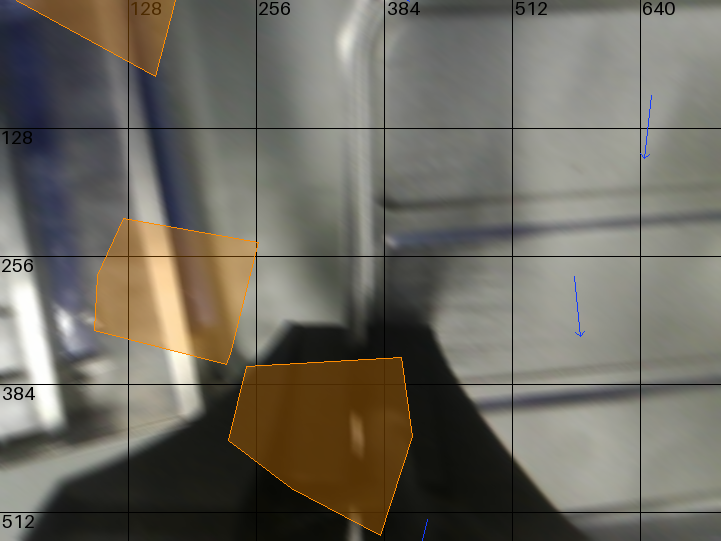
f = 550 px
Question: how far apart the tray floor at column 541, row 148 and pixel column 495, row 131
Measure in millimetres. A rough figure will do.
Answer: 11 mm

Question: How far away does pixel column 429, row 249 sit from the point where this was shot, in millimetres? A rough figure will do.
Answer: 122 mm

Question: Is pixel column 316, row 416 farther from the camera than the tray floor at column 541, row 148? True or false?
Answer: false

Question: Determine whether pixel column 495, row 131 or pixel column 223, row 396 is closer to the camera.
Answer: pixel column 223, row 396

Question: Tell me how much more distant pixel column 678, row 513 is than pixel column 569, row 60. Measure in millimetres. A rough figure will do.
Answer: 33 mm

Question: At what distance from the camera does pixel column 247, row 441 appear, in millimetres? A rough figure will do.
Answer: 70 mm

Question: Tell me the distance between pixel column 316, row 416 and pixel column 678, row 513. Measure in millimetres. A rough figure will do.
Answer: 122 mm

